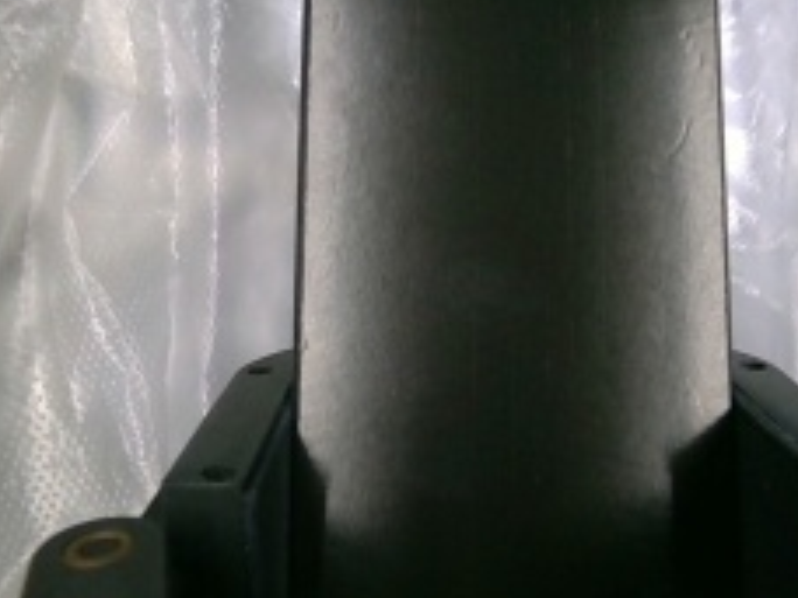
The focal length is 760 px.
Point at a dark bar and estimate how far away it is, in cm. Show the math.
Position in the image: (509, 281)
Edge pixels: (298, 347), (725, 351)
Apparent size = √((725 − 298)² + (351 − 347)²) = 427 px
Real size ≈ 4.7 cm
Depth = focal length × real size ÷ apparent size = 760 × 4.7 ÷ 427 = 8.4 cm
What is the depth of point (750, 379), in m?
0.087
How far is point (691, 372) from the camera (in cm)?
8.3
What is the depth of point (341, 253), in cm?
8.4
